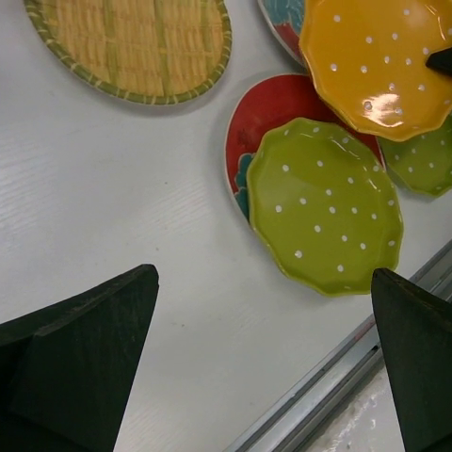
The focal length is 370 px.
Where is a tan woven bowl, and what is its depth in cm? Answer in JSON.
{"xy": [157, 52], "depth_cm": 34.1}
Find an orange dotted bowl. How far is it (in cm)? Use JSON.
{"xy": [366, 49], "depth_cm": 37.4}
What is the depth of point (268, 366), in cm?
36.9
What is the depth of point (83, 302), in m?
0.101
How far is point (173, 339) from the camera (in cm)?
32.7
